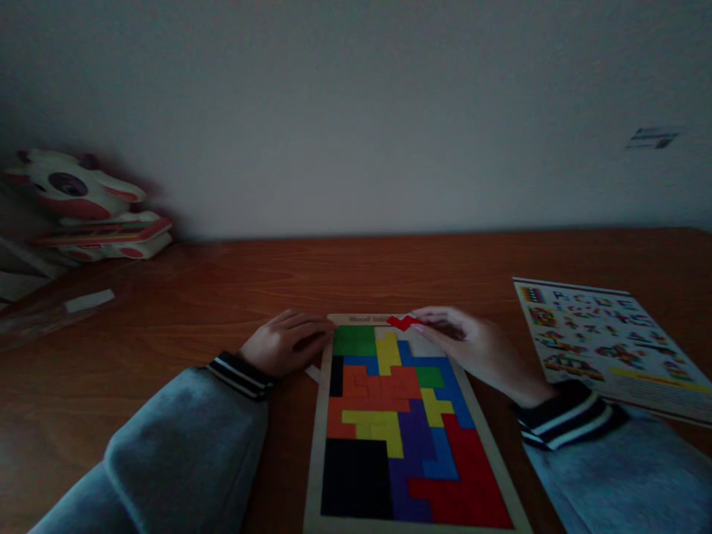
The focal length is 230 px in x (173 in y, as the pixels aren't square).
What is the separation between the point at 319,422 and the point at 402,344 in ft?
0.505

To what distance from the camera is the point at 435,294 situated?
41.6 centimetres

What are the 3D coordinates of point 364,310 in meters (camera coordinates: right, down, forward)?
(0.013, 0.095, 0.385)

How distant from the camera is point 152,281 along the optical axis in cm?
46.6

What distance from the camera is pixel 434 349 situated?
1.054 feet

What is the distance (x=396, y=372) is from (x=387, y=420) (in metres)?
0.062

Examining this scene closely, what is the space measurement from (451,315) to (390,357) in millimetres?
109

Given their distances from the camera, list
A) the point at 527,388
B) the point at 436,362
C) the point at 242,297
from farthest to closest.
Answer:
the point at 242,297 → the point at 436,362 → the point at 527,388

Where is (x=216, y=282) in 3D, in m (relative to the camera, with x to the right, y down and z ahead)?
(-0.295, 0.043, 0.457)

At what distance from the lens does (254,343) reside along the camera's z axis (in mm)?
273

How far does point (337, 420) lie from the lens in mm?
250

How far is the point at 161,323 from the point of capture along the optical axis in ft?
1.229

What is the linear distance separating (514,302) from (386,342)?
237mm

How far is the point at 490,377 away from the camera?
0.249 metres

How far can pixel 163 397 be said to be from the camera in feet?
0.721

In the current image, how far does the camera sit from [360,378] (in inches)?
11.35

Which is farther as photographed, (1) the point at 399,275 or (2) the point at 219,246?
(2) the point at 219,246

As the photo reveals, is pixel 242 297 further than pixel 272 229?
No

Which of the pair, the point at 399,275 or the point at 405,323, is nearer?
the point at 405,323

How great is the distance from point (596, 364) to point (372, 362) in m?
0.279

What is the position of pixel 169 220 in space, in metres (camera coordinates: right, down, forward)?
(-0.479, -0.155, 0.542)

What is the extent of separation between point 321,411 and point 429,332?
0.172 m

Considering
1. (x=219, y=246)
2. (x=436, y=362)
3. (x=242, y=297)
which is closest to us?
(x=436, y=362)
